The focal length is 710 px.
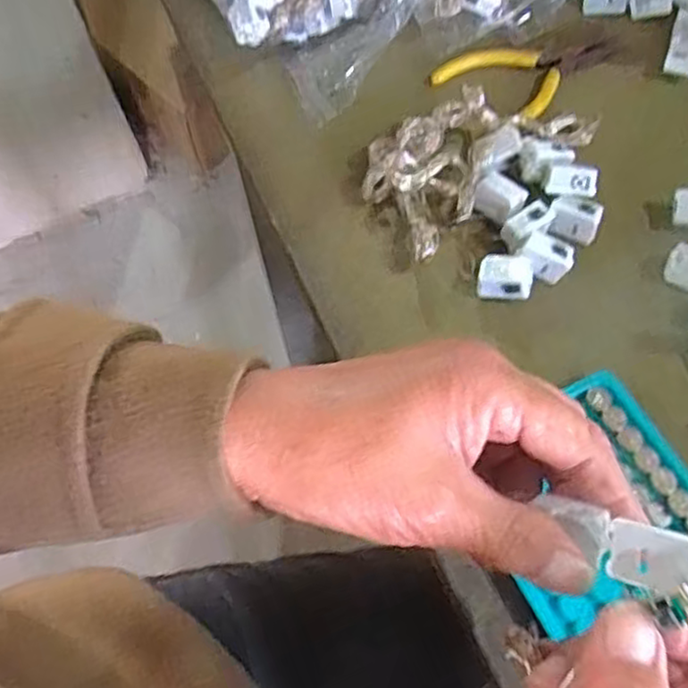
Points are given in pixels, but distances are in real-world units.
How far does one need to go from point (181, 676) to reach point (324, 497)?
22.4 cm

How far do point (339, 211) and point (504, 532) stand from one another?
0.24 meters

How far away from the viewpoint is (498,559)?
0.22 metres

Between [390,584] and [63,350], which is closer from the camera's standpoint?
[63,350]

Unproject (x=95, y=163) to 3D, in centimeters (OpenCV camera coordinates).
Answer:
(-41.6, -30.2, 118.1)

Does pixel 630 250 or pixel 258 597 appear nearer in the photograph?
pixel 630 250

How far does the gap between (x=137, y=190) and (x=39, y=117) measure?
0.760ft

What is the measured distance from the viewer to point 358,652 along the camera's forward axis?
455 millimetres

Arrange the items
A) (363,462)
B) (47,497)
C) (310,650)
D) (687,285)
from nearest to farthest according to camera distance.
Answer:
(363,462), (47,497), (687,285), (310,650)

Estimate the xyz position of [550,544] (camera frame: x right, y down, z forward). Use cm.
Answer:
(6.5, 6.3, 22.4)

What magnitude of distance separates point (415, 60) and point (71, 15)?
732 mm

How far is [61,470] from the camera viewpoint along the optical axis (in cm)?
23.1

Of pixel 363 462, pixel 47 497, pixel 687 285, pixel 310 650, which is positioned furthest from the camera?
pixel 310 650

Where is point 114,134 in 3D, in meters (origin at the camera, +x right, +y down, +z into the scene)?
(-0.372, -0.340, 1.148)

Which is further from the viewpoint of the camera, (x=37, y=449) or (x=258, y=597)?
(x=258, y=597)

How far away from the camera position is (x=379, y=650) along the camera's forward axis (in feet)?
1.49

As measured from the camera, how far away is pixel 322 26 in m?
0.43

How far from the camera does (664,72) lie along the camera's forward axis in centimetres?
43.4

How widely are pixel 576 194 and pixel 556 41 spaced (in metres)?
0.13

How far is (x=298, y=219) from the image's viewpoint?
0.41 m

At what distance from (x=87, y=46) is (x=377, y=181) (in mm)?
807

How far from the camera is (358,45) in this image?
0.44 meters

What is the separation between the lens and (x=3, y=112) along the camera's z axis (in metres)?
1.04
